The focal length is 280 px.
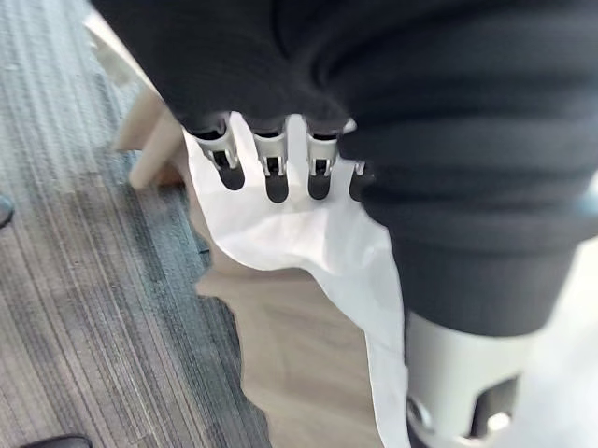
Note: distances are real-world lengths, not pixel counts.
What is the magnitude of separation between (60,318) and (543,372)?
579 millimetres

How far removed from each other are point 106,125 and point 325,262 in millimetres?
506

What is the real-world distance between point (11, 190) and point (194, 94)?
514 mm

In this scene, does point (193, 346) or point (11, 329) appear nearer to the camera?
point (11, 329)

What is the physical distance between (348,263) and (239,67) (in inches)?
5.07

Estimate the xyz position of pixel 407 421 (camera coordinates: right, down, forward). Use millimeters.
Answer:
(26, 48, 72)

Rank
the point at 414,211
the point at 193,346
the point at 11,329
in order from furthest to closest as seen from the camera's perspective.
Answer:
the point at 193,346 → the point at 11,329 → the point at 414,211

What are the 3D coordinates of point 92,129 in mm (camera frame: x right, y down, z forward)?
(-360, -178, 470)

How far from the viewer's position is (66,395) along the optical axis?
1.407ft

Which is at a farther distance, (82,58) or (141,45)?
(82,58)

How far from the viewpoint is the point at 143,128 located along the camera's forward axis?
352 mm

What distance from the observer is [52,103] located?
44.1 cm

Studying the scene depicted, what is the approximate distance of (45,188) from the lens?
0.432 meters

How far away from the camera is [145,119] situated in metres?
0.334

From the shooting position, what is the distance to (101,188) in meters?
0.473

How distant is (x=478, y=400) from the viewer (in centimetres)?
6.1

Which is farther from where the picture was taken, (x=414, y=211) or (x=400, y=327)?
(x=400, y=327)

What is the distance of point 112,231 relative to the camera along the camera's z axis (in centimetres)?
47.9

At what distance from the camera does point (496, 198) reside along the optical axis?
0.048 m

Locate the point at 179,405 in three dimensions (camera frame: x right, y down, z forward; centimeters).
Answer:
(-23.2, 31.1, 51.4)

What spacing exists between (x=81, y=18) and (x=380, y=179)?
2.209 ft

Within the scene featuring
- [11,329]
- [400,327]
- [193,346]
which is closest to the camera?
[400,327]

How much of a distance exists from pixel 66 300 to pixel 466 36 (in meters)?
0.578
